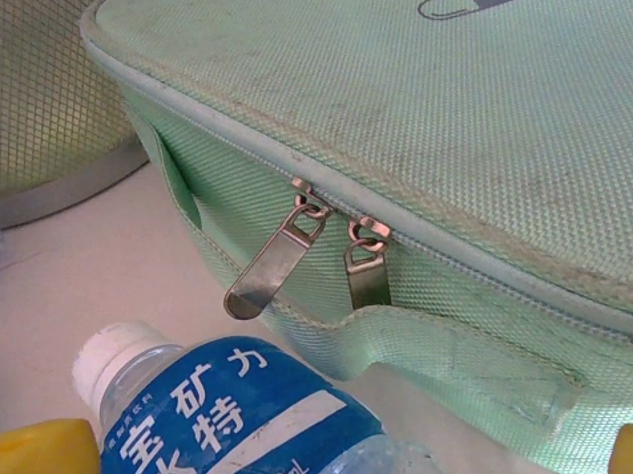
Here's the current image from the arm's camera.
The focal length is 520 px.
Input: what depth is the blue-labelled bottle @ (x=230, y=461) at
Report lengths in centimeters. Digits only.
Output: 10.4
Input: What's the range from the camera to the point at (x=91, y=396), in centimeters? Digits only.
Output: 14.9
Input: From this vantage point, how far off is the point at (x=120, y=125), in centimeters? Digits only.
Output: 26.5
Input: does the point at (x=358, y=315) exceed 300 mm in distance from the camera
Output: no
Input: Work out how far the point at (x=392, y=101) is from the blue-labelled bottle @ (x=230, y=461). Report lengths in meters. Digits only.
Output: 0.093
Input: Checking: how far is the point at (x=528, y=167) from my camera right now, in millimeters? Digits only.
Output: 108
